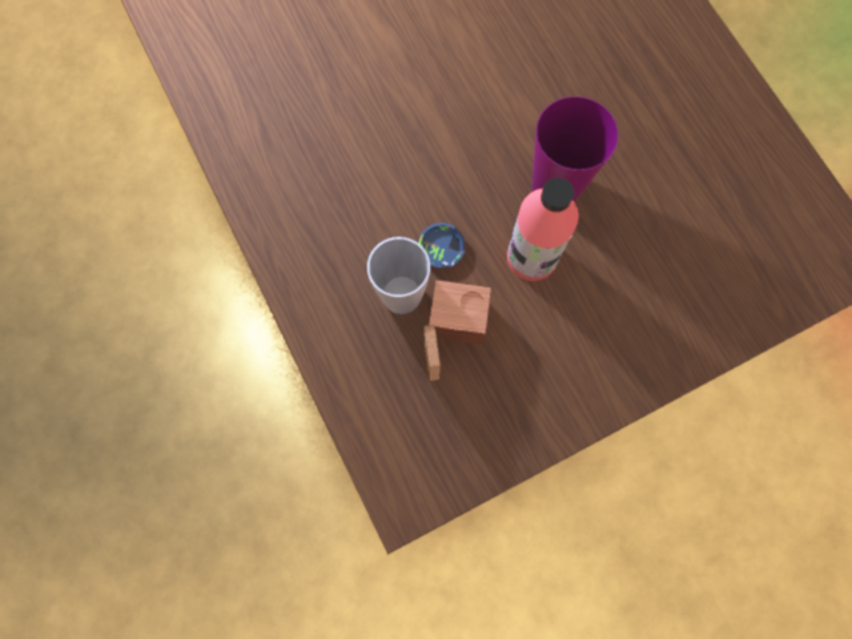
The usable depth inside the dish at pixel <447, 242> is 10 mm.
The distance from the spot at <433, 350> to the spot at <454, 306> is 66 mm.
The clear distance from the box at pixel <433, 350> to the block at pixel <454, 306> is 5 mm.
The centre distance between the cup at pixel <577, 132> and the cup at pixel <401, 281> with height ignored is 228 mm.
